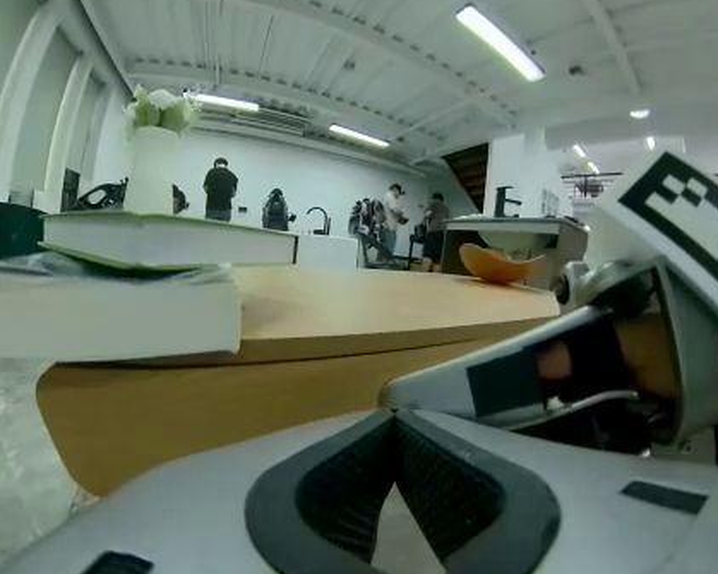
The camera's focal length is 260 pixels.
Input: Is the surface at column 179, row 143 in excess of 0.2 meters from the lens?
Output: Yes.
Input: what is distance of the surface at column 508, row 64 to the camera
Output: Approx. 2.09 meters.
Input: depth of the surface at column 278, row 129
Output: Approx. 4.21 meters.
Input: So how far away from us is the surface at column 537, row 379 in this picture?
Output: Approx. 0.07 meters.
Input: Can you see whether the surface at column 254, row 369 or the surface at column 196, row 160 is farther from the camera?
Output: The surface at column 196, row 160.
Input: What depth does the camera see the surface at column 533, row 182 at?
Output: Approx. 3.11 meters.
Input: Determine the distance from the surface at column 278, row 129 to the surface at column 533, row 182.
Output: Approx. 4.36 meters.
